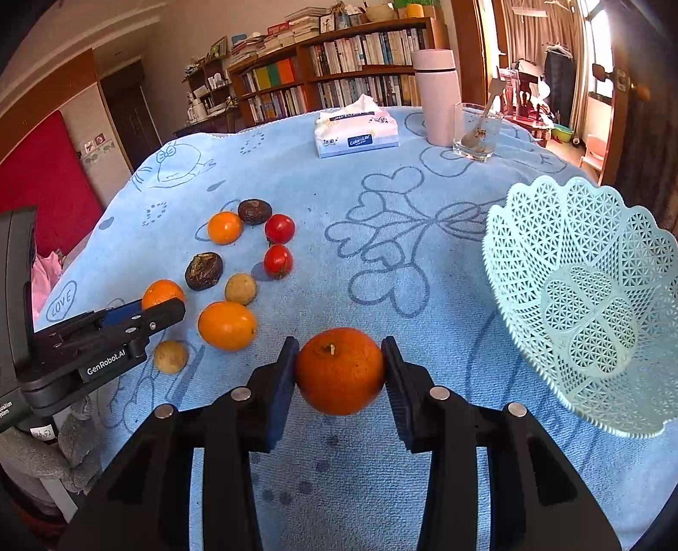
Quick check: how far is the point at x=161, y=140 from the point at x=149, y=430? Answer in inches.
~221.9 in

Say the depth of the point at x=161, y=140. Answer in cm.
~372.3 cm

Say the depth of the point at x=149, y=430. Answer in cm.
~5.2 cm

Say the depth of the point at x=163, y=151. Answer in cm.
~41.1 cm

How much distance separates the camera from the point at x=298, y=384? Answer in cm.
~10.4 cm

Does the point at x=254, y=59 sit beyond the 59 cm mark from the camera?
Yes

